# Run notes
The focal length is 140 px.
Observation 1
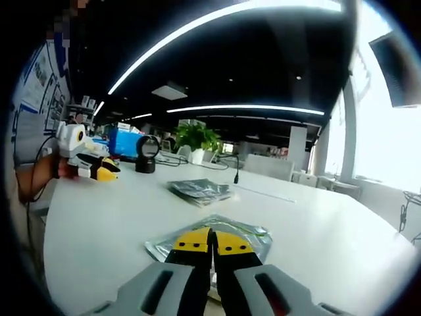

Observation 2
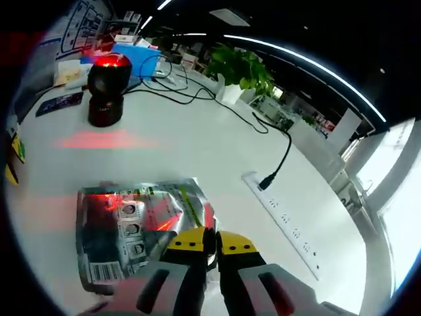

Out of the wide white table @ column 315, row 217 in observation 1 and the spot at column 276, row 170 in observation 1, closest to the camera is the wide white table @ column 315, row 217 in observation 1.
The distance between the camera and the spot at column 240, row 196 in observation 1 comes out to 41 centimeters.
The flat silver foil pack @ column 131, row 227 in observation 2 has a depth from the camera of 11 centimeters.
